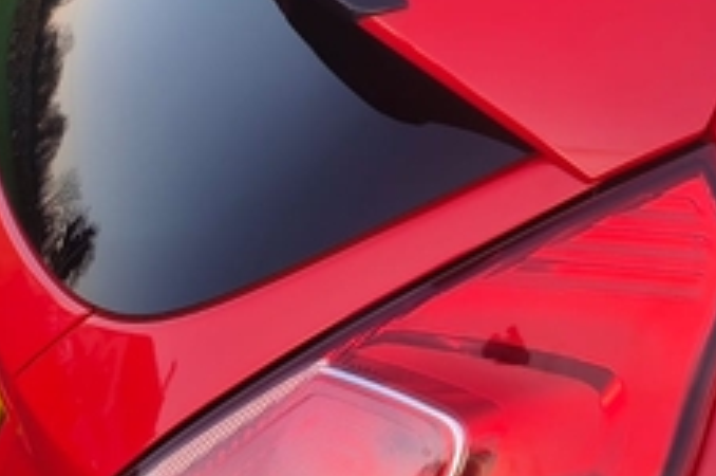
Is the point at (x=556, y=201) or is the rear windscreen the farther one from the camera? Reply in plain English.

Of the pair the point at (x=556, y=201) and the rear windscreen, the one farther out is the rear windscreen.

So how far away from us is the point at (x=543, y=414) in this picture? Report lengths in meters. Reply in plain English.

The point at (x=543, y=414) lies at roughly 2.04 metres from the camera.

Estimate the camera's range to the point at (x=708, y=322). Report lengths in meters. Reply in plain English.

The point at (x=708, y=322) lies at roughly 2.06 metres from the camera.

